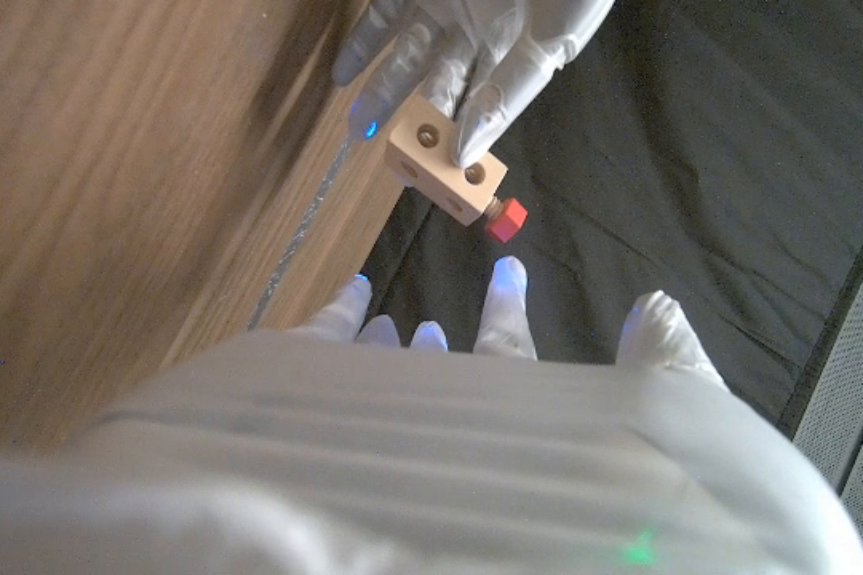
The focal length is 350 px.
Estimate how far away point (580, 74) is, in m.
0.636
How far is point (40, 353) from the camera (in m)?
0.156
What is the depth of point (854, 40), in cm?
68.3
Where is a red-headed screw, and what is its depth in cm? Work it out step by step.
Position in the image: (502, 219)
Edge pixels: (488, 233), (518, 203)
Apparent span = sqrt((518 - 488)^2 + (233 - 203)^2) = 42 px
Physical span ≈ 2.2 cm
Depth = focal length * physical span / apparent span = 350 * 2.2 / 42 = 18.3 cm
